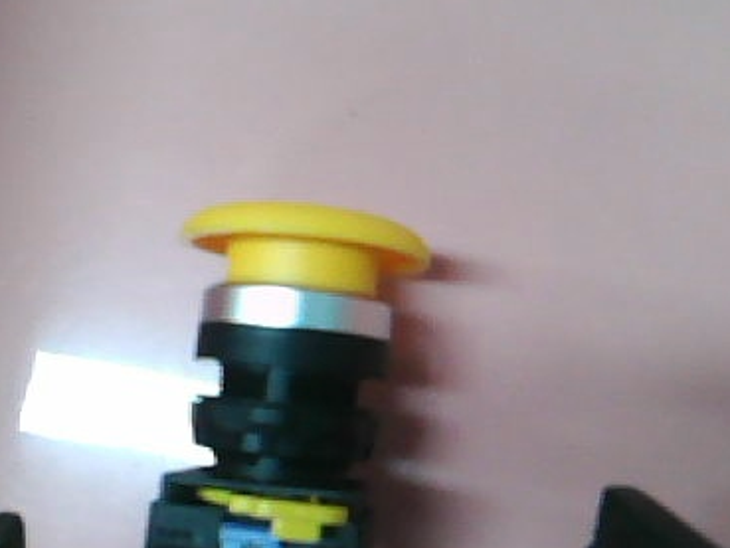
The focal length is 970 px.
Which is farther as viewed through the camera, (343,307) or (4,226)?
(4,226)

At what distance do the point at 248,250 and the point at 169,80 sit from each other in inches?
2.12

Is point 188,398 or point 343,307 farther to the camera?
point 188,398

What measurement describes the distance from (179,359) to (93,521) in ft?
0.104

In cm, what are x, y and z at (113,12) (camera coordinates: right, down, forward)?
(-4.8, -4.9, 18.5)

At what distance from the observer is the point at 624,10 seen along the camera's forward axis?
0.593ft

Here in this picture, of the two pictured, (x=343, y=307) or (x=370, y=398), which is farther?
(x=370, y=398)

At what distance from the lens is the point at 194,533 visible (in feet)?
0.430

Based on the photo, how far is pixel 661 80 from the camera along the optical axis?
0.178m

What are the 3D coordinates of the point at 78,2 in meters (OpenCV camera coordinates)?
(-0.055, -0.052, 0.185)

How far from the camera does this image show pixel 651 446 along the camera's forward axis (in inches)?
6.50

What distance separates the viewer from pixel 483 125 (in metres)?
0.177

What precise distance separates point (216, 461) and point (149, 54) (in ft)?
0.272

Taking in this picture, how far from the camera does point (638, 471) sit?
16.4cm

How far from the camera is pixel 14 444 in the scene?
169mm

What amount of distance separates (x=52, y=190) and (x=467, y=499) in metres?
0.093

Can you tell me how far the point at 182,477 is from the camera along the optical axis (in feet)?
0.441

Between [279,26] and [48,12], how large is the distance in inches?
1.76

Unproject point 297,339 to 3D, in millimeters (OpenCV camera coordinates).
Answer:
(-9, 9, 136)

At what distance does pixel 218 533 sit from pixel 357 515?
1.9 centimetres

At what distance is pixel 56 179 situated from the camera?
0.178m
